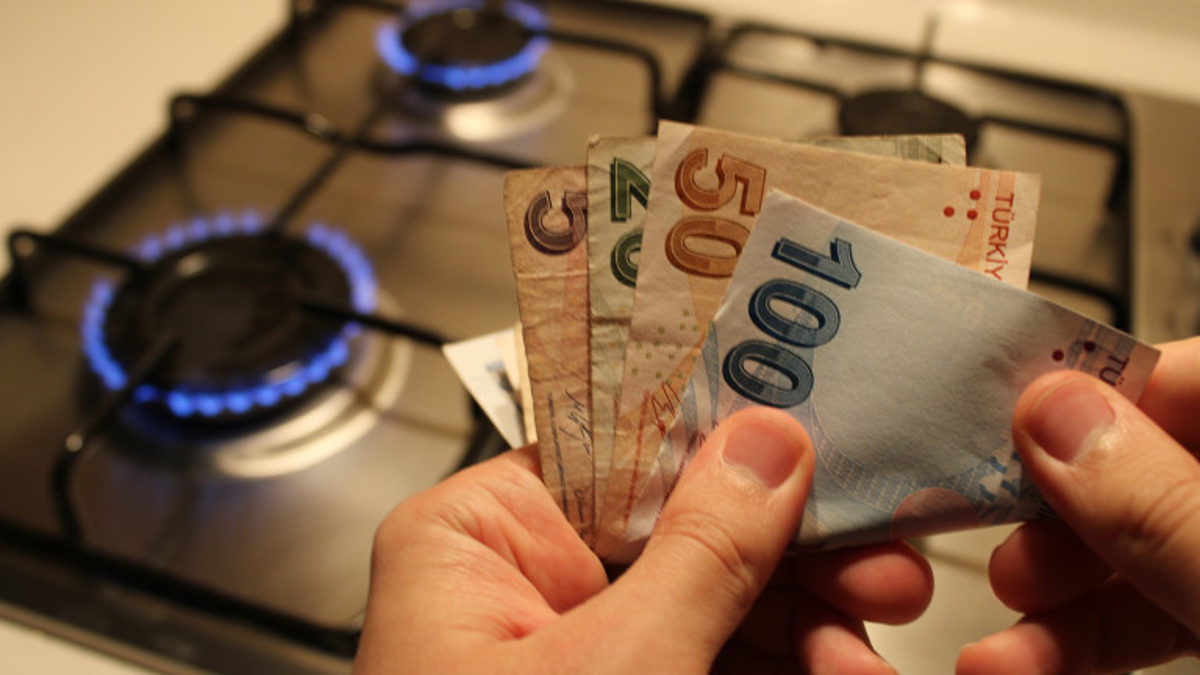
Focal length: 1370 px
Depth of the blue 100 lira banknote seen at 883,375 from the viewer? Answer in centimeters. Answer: 25.7
